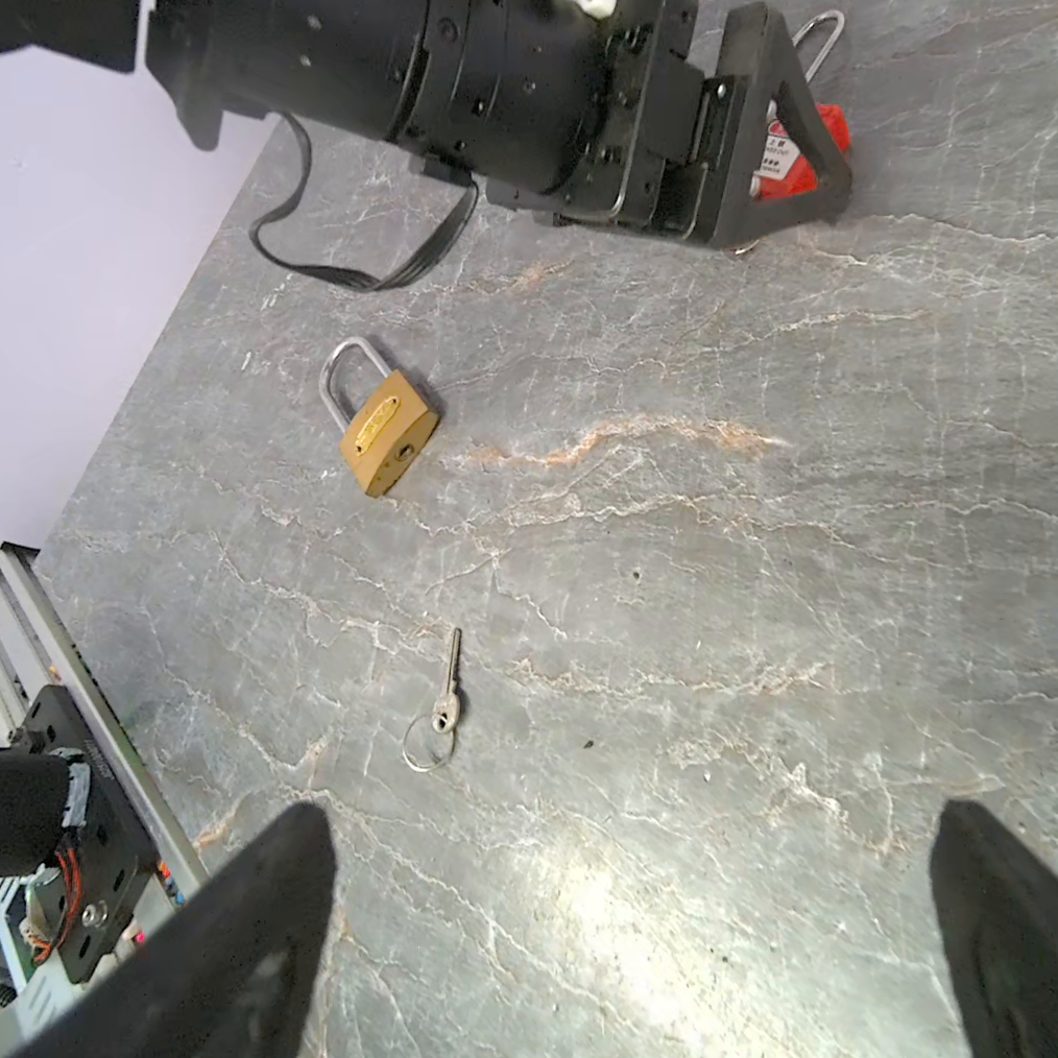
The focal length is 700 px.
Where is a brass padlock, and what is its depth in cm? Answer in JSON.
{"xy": [393, 424], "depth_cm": 38.7}
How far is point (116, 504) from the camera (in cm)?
56.0
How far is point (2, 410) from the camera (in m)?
0.603
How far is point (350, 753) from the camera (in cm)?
34.2
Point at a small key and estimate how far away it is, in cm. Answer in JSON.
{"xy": [449, 697], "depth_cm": 31.9}
